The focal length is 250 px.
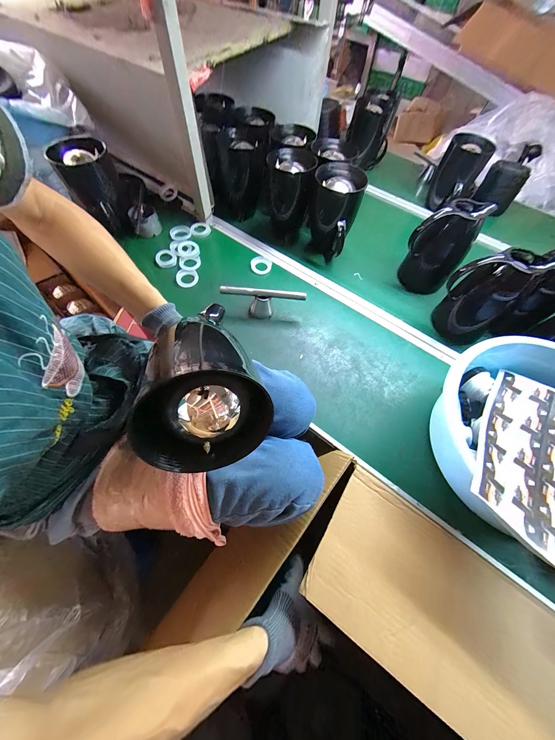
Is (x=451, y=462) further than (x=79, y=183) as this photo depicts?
No

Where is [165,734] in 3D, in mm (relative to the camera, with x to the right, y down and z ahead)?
(-99, 323, 217)

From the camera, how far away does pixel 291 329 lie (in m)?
0.604

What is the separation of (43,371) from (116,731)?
1.049 feet

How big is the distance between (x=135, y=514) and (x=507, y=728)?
0.524m

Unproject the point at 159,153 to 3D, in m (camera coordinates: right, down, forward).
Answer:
(-0.372, -0.683, 0.773)

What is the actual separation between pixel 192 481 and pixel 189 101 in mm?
772

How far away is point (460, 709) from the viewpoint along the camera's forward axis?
11.55 inches

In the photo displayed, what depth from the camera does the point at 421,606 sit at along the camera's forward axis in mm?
344

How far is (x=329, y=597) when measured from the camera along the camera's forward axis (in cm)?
33.2

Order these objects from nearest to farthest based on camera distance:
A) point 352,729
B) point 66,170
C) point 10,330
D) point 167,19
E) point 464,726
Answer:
point 10,330 < point 464,726 < point 352,729 < point 167,19 < point 66,170

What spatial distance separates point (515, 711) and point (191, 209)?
1.219m

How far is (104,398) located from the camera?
0.370 metres

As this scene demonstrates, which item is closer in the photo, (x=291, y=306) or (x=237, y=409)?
(x=237, y=409)

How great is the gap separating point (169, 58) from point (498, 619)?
1.108 m

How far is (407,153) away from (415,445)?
1.251 meters

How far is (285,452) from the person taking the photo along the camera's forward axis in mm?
342

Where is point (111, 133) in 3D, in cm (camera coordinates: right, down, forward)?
(-55.7, -79.4, 82.3)

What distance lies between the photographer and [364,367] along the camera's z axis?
1.868ft

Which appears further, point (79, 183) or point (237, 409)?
point (79, 183)

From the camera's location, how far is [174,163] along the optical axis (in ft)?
2.496

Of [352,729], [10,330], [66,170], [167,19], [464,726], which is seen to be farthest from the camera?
[66,170]

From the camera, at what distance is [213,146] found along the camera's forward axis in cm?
73.7
